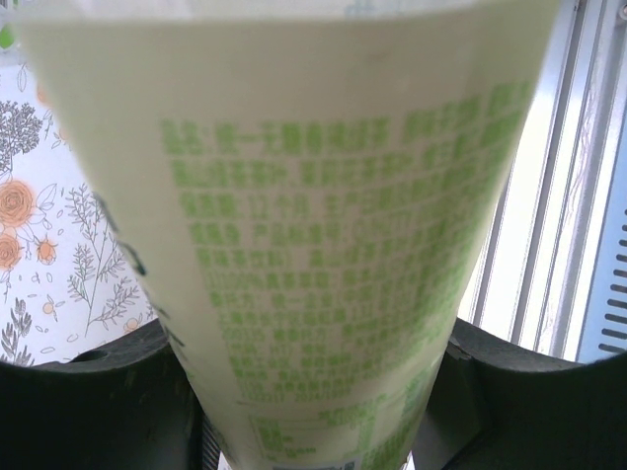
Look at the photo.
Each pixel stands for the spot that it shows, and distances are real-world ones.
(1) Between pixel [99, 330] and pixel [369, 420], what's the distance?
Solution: 312 mm.
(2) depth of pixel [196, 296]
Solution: 57 mm.
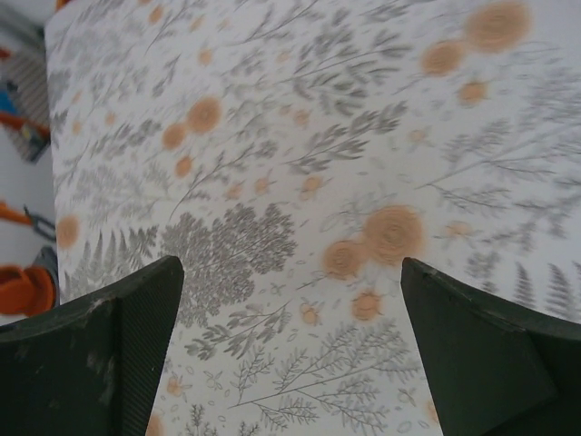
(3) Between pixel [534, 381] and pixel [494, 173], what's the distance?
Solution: 209 mm.
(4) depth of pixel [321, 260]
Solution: 284 mm.
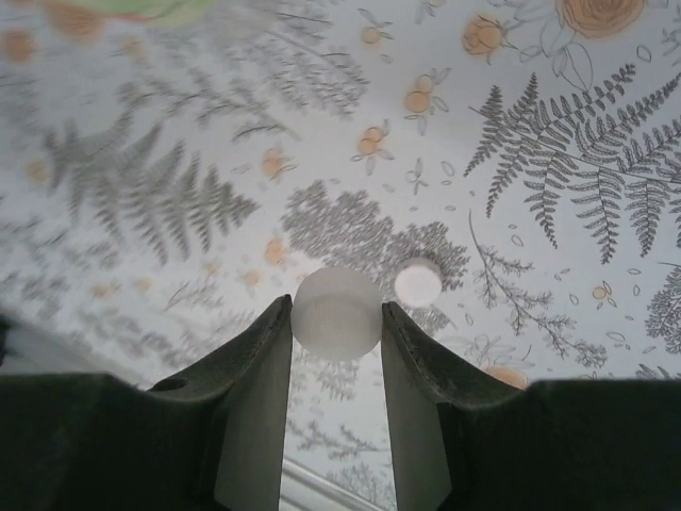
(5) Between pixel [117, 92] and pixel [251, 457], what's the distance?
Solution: 264 mm.
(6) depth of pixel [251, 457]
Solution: 78 mm.
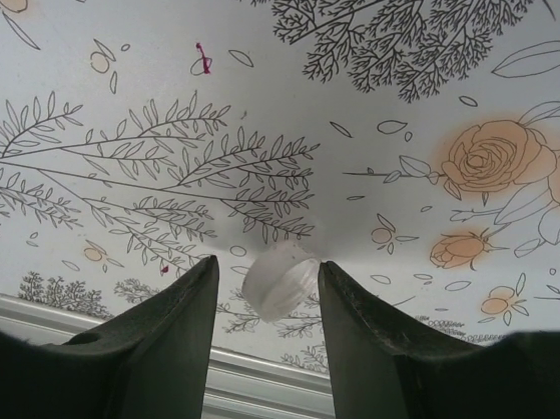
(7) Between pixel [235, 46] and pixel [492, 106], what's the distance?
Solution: 76 mm.
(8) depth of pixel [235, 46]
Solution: 110 mm.
